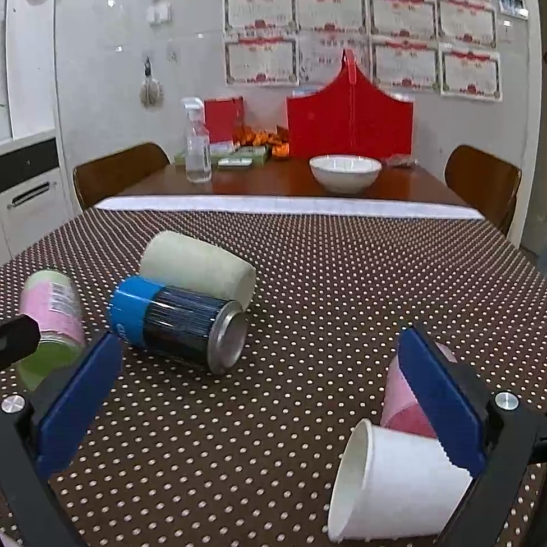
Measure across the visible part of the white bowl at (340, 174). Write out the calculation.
Physical size: about 14.3 cm
Opposite edges: (313, 174), (378, 174)
Size in pixels = 378 - 313 = 65 px
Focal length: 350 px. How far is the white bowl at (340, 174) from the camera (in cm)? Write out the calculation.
Depth = focal length * physical size / size in pixels = 350 * 14.3 / 65 = 77.0 cm
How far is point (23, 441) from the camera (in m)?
0.053
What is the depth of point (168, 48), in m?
1.188
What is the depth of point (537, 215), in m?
1.789
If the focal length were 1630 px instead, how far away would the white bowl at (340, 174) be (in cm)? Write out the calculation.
Depth = focal length * physical size / size in pixels = 1630 * 14.3 / 65 = 358.6 cm
